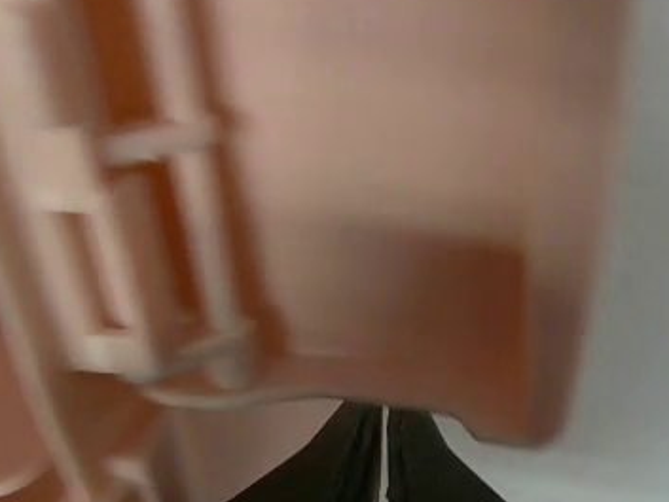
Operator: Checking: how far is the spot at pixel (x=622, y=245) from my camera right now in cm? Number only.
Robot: 17.7
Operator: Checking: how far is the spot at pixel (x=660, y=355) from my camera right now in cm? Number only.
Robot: 18.7
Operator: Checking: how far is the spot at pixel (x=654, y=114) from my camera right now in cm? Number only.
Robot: 16.2
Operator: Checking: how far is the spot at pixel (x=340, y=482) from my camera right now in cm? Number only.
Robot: 9.2
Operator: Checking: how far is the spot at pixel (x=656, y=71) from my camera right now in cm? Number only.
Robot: 15.8
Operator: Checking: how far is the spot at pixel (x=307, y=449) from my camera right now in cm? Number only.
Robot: 10.5
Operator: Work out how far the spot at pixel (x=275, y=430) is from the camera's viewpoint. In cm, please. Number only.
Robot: 22.6
